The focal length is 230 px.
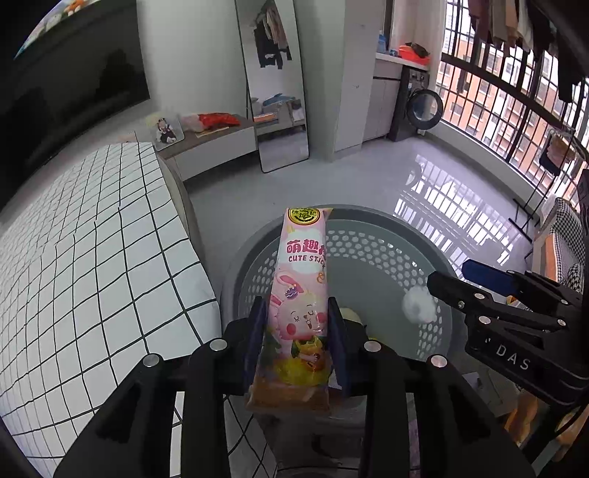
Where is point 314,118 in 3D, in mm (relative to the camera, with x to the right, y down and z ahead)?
(139, -935, 1469)

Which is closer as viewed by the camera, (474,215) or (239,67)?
(239,67)

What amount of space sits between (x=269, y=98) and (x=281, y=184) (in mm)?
591

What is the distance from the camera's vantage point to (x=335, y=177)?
1507mm

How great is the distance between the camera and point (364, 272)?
34.3 cm

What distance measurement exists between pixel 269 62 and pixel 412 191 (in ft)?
4.34

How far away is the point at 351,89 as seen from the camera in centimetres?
121.7

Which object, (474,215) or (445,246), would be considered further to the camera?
(474,215)

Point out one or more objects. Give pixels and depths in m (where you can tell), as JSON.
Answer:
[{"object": "white grid cloth", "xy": [92, 239]}, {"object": "grey perforated basket", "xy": [368, 215], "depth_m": 0.281}, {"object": "pink snack wrapper", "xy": [298, 294], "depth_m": 0.110}]

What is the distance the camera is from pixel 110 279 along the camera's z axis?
0.18m

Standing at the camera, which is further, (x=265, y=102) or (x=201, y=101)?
(x=265, y=102)

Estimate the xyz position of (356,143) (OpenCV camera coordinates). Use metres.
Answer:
(0.500, -0.834, 1.655)

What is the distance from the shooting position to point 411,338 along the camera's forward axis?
27.0cm

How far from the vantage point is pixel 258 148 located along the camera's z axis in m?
1.39

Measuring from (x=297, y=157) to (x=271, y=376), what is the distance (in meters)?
1.67

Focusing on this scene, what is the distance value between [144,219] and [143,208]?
0.02 metres

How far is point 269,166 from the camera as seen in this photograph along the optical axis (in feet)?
4.96

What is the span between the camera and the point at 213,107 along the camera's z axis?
1192mm
